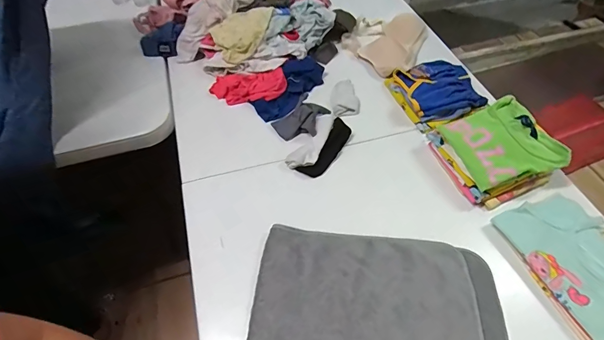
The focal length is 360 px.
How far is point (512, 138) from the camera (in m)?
0.672
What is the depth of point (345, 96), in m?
0.851
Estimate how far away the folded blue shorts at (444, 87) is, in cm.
85.0
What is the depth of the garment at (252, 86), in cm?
86.3
